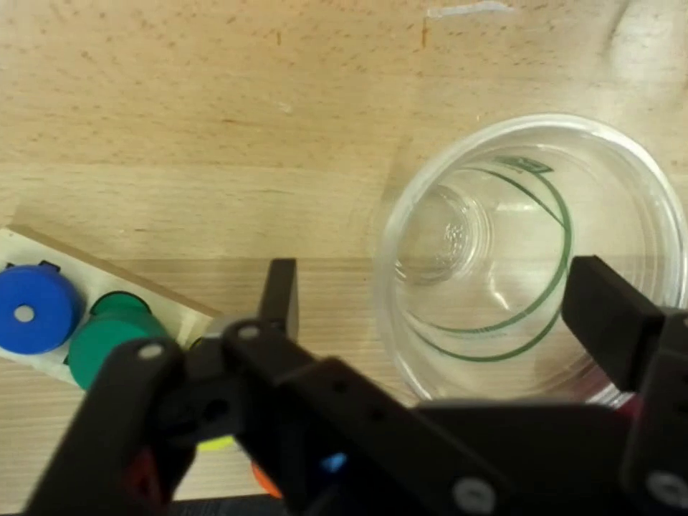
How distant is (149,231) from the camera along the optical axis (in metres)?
0.26

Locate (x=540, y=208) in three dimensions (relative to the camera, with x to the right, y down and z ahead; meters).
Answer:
(0.102, -0.026, 0.273)

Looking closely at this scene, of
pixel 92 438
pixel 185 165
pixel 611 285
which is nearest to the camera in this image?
pixel 92 438

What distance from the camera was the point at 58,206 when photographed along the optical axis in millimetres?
257

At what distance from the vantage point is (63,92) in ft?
0.82

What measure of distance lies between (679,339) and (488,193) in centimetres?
17.1

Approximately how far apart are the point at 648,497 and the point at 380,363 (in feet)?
0.71

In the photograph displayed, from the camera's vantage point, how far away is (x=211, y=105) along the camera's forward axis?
25.8 centimetres

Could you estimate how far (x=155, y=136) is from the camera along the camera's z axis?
0.846 ft

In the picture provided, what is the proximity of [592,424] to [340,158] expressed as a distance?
7.93 inches

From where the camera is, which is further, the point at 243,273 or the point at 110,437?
the point at 243,273

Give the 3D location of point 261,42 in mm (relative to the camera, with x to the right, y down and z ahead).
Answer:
(-40, -105, 257)

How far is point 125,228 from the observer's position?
10.31 inches

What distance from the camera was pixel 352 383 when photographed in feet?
0.30

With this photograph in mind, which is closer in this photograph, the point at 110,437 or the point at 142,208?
the point at 110,437

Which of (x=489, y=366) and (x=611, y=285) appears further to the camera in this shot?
(x=489, y=366)

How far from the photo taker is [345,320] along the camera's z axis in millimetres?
277

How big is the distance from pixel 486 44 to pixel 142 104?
6.84 inches

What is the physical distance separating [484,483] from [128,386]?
0.07 m

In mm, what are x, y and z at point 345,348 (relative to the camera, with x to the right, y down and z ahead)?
(1, 48, 278)

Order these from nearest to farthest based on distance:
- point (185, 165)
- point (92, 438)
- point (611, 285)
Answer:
1. point (92, 438)
2. point (611, 285)
3. point (185, 165)

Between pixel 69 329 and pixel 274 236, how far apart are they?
4.03 inches

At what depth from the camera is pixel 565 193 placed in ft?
0.89
